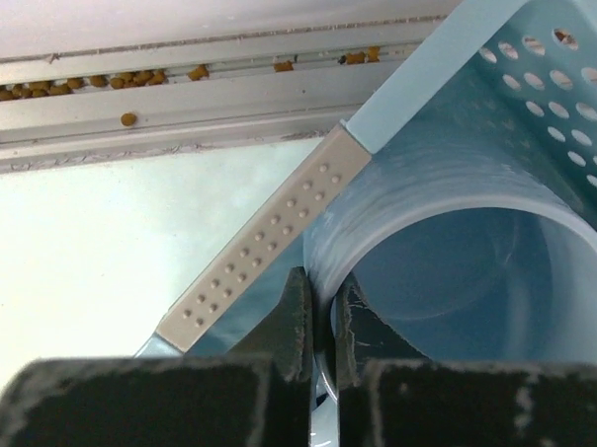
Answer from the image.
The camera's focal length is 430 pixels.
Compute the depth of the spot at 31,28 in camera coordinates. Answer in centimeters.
21.7
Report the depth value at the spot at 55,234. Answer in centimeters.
20.4
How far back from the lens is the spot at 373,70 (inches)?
8.7
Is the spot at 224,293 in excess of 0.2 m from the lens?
no
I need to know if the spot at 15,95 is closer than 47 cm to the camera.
yes
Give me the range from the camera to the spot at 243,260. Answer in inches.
4.6
